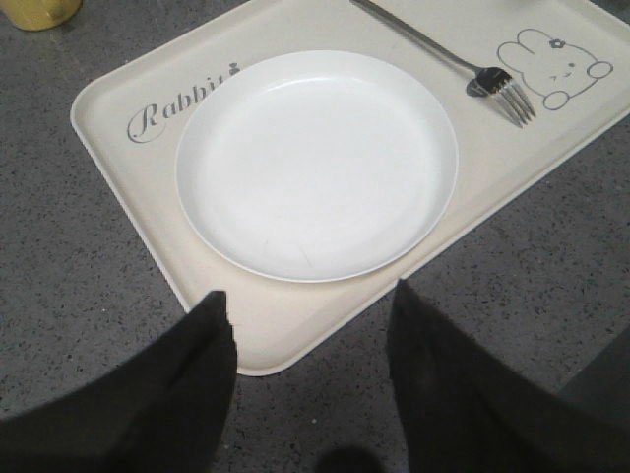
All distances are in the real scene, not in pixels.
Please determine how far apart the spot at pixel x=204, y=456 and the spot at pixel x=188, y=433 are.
1.2 cm
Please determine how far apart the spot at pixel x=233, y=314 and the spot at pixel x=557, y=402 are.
22.9 cm
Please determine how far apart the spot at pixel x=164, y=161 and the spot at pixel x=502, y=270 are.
23.5 cm
